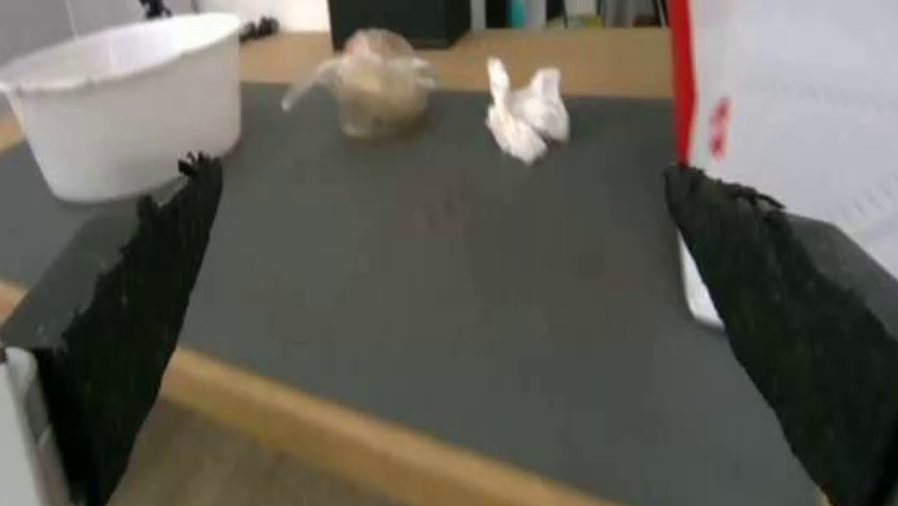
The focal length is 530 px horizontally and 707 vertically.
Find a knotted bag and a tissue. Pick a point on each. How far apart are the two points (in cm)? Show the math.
Knotted bag: at (376, 85), depth ≈ 49.1 cm
Tissue: at (525, 104), depth ≈ 47.6 cm
Gap across the image ≈ 13.5 cm
Depth gap = 49.1 - 47.6 = 1.5 cm
Total distance = √(gap across the image² + depth gap²) = √(13.5² + 1.5²) = 13.6 cm
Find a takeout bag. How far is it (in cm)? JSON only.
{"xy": [809, 3], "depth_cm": 21.7}
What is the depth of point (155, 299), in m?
0.09
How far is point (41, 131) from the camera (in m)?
0.45
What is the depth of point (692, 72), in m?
0.27
